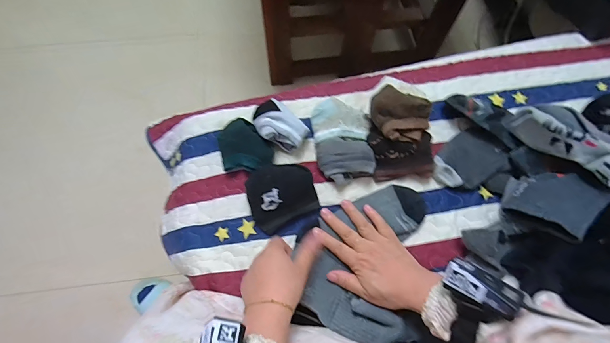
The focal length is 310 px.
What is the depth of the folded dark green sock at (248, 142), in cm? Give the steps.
Edge pixels: (218, 147), (272, 147)
Physical size ≈ 7.9 cm
Size in pixels = 272 - 218 = 54 px
Distance = focal length * physical size / size in pixels = 310 * 7.9 / 54 = 45.4 cm
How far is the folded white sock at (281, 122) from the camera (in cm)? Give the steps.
Edge pixels: (257, 106), (300, 146)
Physical size ≈ 8.7 cm
Size in pixels = sqrt((300 - 257)^2 + (146 - 106)^2) = 59 px
Distance = focal length * physical size / size in pixels = 310 * 8.7 / 59 = 45.7 cm
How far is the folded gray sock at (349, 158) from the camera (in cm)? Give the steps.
Edge pixels: (316, 161), (375, 161)
Physical size ≈ 8.7 cm
Size in pixels = 375 - 316 = 59 px
Distance = focal length * physical size / size in pixels = 310 * 8.7 / 59 = 45.7 cm
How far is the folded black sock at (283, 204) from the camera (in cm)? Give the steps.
Edge pixels: (258, 168), (276, 233)
Physical size ≈ 9.5 cm
Size in pixels = sqrt((276 - 258)^2 + (233 - 168)^2) = 67 px
Distance = focal length * physical size / size in pixels = 310 * 9.5 / 67 = 44.0 cm
